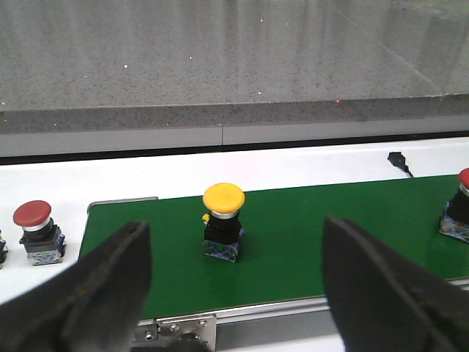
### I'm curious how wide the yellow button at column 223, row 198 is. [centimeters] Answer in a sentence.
The width across the yellow button at column 223, row 198 works out to 3.8 centimetres.

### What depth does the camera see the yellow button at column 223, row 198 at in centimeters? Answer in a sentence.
The depth of the yellow button at column 223, row 198 is 33.0 centimetres.

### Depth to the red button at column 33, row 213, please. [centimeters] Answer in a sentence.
From the viewpoint of this photo, the red button at column 33, row 213 is 39.6 centimetres away.

